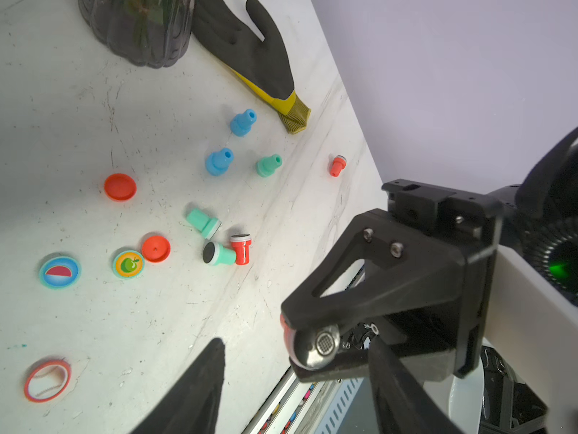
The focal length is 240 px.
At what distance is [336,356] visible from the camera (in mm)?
120

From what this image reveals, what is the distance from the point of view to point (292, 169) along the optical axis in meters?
0.41

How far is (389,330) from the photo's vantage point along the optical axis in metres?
0.14

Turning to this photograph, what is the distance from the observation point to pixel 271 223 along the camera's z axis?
369 mm

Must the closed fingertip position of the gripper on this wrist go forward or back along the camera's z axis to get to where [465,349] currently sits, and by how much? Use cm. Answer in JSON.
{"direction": "forward", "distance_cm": 2.8}

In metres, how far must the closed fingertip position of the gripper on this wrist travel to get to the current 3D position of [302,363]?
0.02

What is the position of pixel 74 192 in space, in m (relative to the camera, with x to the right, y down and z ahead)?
(-0.198, -0.022, 0.235)

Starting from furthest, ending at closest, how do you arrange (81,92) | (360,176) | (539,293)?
(360,176) → (81,92) → (539,293)

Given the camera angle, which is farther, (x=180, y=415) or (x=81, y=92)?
(x=81, y=92)

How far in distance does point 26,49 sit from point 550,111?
2.365 ft

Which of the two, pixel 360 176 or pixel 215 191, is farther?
pixel 360 176

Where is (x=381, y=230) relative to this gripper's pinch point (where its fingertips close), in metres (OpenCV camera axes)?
(0.048, -0.042, 0.040)

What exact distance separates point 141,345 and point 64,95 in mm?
237

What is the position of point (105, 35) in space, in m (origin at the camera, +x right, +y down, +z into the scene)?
(-0.185, -0.172, 0.252)

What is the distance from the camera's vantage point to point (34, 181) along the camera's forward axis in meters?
0.22

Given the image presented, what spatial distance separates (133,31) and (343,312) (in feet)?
1.01

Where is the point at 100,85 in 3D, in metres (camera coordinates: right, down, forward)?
(-0.194, -0.128, 0.260)

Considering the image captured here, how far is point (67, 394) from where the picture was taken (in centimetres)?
21.2

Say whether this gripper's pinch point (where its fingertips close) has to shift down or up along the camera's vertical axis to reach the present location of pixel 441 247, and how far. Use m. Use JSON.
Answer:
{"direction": "up", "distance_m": 0.036}

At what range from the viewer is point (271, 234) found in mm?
366

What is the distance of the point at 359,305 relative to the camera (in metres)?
0.11

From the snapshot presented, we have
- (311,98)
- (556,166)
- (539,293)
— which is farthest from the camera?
(311,98)

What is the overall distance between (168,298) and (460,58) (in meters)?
0.62

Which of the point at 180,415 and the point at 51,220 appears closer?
the point at 180,415

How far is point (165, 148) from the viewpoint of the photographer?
0.29m

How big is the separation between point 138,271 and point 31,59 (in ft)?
0.67

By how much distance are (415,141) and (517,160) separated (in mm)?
198
